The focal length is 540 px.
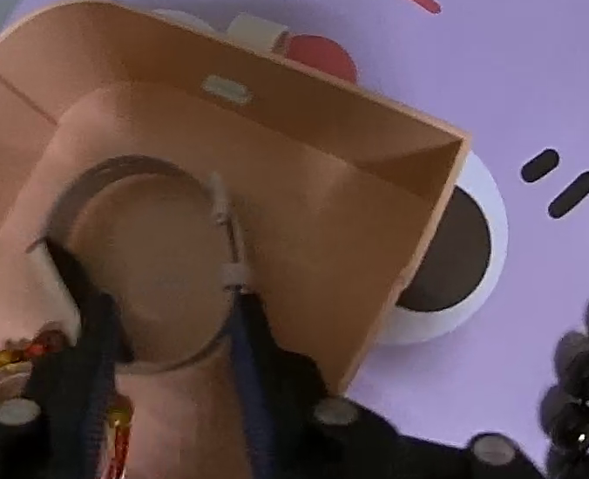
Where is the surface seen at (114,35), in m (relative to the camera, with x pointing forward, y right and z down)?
(0.142, -0.051, -0.060)

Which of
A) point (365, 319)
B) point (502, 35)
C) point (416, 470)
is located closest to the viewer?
point (416, 470)

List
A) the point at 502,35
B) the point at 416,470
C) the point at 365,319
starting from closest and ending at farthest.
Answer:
the point at 416,470 → the point at 365,319 → the point at 502,35

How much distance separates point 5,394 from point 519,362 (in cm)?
16.0

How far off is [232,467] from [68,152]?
0.12m

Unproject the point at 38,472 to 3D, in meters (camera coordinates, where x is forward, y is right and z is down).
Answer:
(0.069, -0.036, 0.037)

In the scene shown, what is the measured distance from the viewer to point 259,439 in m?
0.09

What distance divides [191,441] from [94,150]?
9.9 centimetres

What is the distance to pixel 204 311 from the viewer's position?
0.15m

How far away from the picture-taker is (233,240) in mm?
145

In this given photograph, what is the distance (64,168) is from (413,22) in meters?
0.13

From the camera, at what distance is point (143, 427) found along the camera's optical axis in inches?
5.84

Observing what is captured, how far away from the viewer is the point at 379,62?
17.0 cm

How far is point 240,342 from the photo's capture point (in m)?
0.11

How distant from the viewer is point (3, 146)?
14.9cm

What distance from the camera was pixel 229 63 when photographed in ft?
0.43

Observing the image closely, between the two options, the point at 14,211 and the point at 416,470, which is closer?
the point at 416,470

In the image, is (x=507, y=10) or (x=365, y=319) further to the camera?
(x=507, y=10)

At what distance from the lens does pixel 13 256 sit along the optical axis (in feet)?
0.54

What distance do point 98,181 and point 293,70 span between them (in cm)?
7.6

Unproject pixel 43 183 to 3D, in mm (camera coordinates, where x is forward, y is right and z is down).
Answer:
(167, -85, -18)

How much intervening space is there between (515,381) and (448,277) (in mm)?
38

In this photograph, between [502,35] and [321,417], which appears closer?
[321,417]
